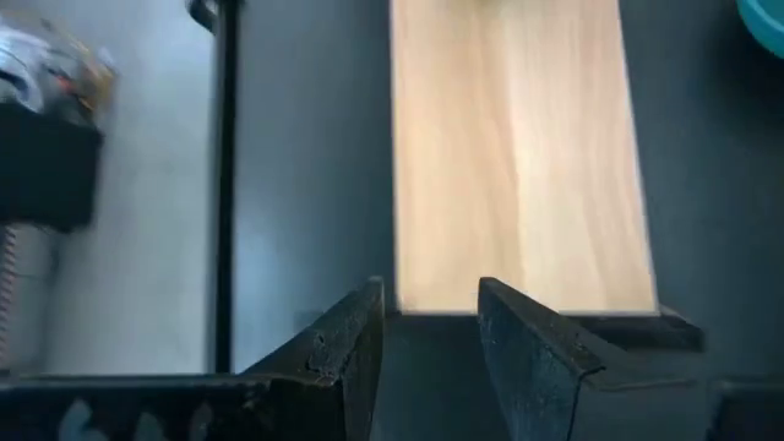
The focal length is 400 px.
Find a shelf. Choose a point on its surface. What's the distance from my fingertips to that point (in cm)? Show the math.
Where the fingertips would meet: pixel (432, 293), depth ≈ 11.0 cm
Shelf: pixel (515, 146), depth ≈ 33.2 cm
Forward = object depth − fingertip depth = 33.2 − 11.0 = 22.2 cm
Right of the fingertips ≈ 9.0 cm
Down from the fingertips ≈ -8.4 cm
Total distance = √(forward² + right² + down²) = √(22.2² + 9.0² + (-8.4)²) = 25.4 cm
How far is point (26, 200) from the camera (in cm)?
212.0
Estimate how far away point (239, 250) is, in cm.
51.8
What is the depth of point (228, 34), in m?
0.592
